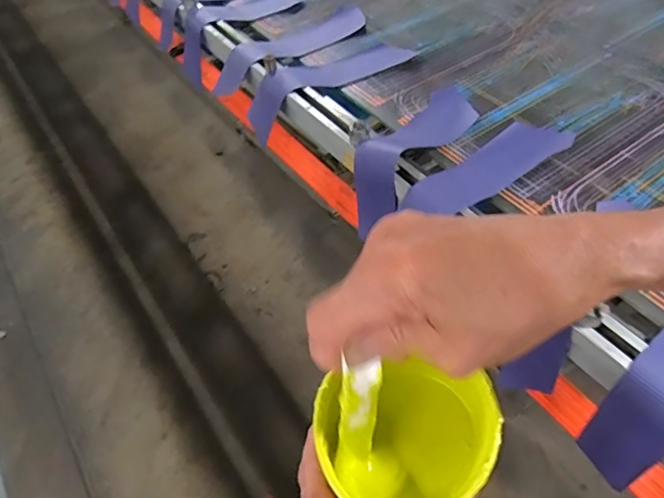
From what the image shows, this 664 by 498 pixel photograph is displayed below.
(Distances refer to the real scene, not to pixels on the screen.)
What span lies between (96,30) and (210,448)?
2.11 meters

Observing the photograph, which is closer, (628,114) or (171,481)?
(628,114)

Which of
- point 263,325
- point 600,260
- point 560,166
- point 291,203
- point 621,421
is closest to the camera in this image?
point 600,260

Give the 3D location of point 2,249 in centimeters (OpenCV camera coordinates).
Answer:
(-104.6, 0.1, 155.2)

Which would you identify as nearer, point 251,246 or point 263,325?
point 263,325

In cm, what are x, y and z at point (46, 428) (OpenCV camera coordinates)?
(-70.8, 44.5, 121.2)

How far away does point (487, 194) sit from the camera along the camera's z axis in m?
0.78

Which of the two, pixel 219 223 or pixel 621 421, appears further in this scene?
pixel 219 223

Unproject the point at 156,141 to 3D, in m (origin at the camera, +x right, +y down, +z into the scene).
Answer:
(-0.665, -0.406, 1.850)

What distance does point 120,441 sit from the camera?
1212mm

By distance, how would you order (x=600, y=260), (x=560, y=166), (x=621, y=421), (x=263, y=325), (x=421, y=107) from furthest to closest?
(x=263, y=325) > (x=421, y=107) > (x=560, y=166) > (x=621, y=421) > (x=600, y=260)

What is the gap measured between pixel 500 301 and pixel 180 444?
1.21 m

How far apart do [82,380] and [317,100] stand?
0.98 m

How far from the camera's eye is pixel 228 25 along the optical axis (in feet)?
3.60

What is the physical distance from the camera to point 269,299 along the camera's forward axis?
1.50 meters

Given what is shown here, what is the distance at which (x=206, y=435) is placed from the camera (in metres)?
1.23

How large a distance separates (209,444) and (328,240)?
65.6cm

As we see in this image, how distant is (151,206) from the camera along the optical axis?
171.5 centimetres

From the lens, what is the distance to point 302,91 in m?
0.94

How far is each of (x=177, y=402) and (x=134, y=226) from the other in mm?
678

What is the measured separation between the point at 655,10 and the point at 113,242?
1.64 m

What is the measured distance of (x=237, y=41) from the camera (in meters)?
1.08

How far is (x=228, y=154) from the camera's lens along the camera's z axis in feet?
6.02
